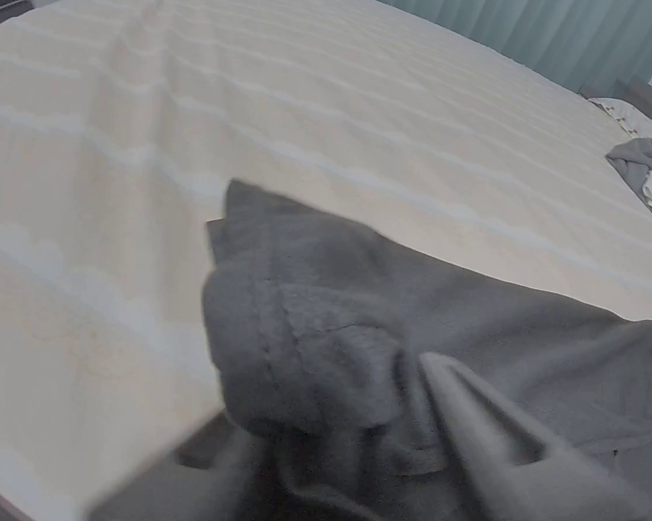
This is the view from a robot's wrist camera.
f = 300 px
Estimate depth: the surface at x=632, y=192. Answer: around 15.0 in
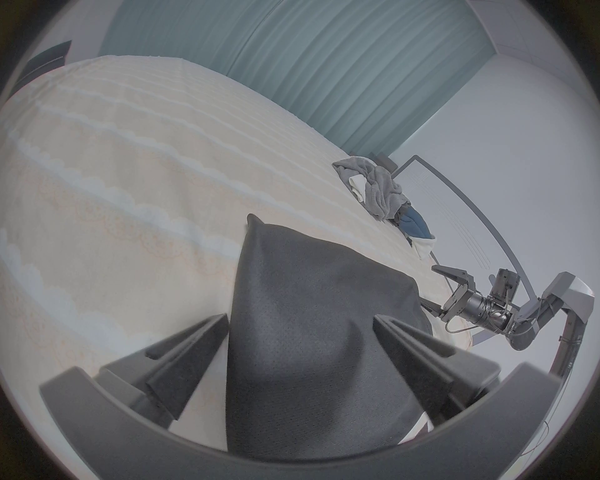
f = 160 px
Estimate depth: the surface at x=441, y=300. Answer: around 18.4 in
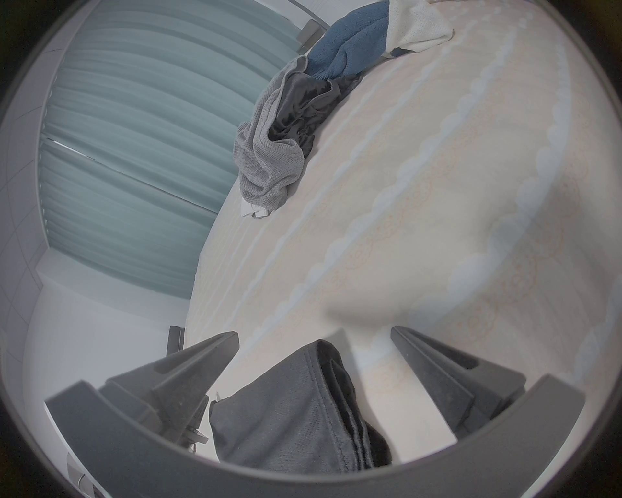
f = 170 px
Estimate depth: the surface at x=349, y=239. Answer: around 5.2 in
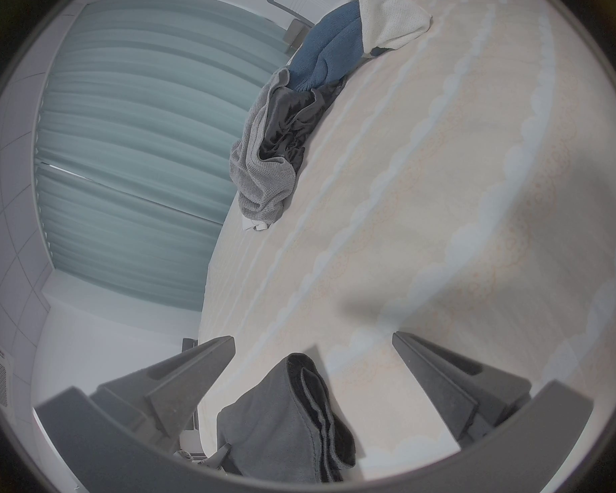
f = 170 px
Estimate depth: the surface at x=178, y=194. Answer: around 49.6 in
